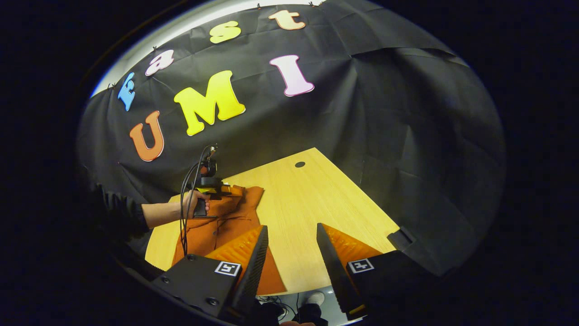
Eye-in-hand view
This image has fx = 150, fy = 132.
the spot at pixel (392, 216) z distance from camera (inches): 28.5
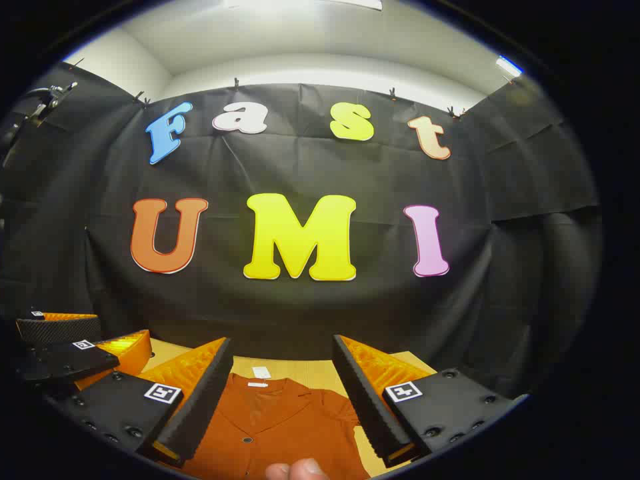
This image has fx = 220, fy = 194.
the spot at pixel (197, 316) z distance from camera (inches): 22.8
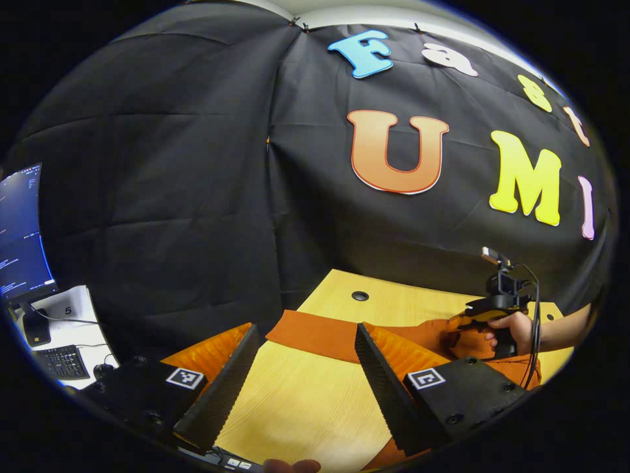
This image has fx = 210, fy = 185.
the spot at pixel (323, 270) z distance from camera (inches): 31.1
